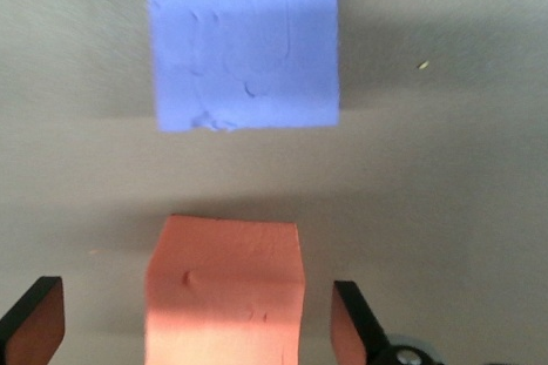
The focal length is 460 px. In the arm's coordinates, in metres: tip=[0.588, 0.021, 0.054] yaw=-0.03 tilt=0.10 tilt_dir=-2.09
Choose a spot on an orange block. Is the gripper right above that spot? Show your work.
Orange block: at (223, 318)
Spot straight below the gripper: (200, 296)
Gap right in the image: about 0.009 m
Gap up in the image: about -0.010 m
Image right, in the arm's axes = (cos(yaw), sin(yaw)) = (cos(-0.03), sin(-0.03)) = (1.000, -0.030)
Image up, in the arm's axes = (-sin(yaw), cos(yaw)) = (0.030, 1.000)
Move = gap right * image right + gap up * image up = 0.009 * (1.000, -0.030) + (-0.010) * (0.030, 1.000) = (0.009, -0.010) m
Target = tip + move = (0.588, 0.021) + (0.009, -0.010) = (0.597, 0.011) m
Length of the move = sqrt(0.009^2 + (-0.010)^2) = 0.013 m
Lined up (within 0.02 m)? 0.013 < 0.02, so yes
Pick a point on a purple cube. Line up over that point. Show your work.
Purple cube: at (245, 36)
Spot straight below the gripper: (200, 296)
Gap right in the image: about 0.019 m
Gap up in the image: about 0.095 m
Image right, in the arm's axes = (cos(yaw), sin(yaw)) = (cos(-0.03), sin(-0.03)) = (1.000, -0.030)
Image up, in the arm's axes = (-sin(yaw), cos(yaw)) = (0.030, 1.000)
Move = gap right * image right + gap up * image up = 0.019 * (1.000, -0.030) + 0.095 * (0.030, 1.000) = (0.022, 0.094) m
Target = tip + move = (0.588, 0.021) + (0.022, 0.094) = (0.610, 0.115) m
Length of the move = sqrt(0.022^2 + 0.094^2) = 0.097 m
Already lined up (within 0.02 m)? 0.097 >= 0.02, so no
